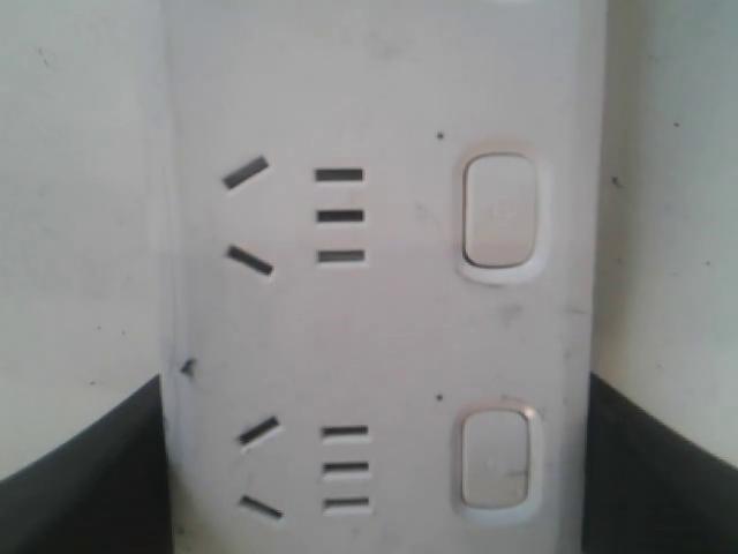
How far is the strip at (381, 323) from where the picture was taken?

The z-distance from the camera to the strip at (381, 323) is 8.2 centimeters.

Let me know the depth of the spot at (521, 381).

The distance between the camera and the spot at (521, 381) comes out to 8.5 centimeters.

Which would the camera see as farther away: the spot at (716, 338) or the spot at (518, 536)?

For the spot at (716, 338) versus the spot at (518, 536), the deeper object is the spot at (716, 338).

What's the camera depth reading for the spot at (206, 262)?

The spot at (206, 262) is at a depth of 8.1 centimeters.

